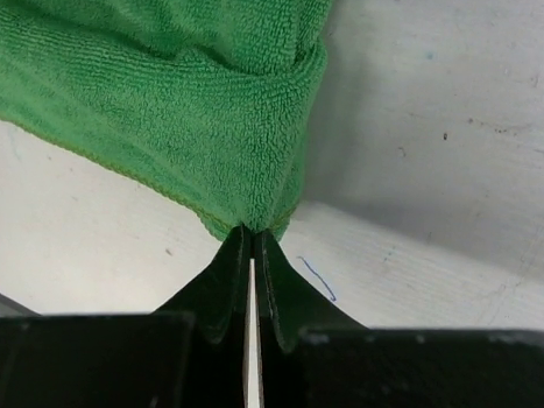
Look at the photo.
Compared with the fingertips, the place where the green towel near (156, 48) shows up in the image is higher.
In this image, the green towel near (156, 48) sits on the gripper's left.
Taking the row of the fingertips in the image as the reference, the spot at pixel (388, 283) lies below it.
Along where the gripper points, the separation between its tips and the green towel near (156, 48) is 50 mm.
